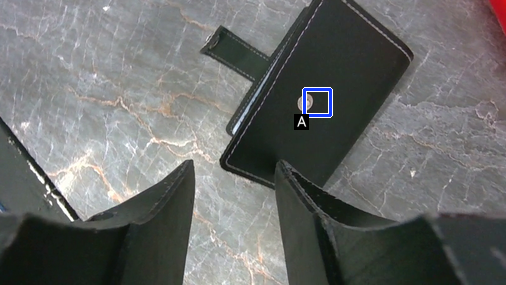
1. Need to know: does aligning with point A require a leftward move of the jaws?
no
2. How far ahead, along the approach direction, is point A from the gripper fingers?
0.9 inches
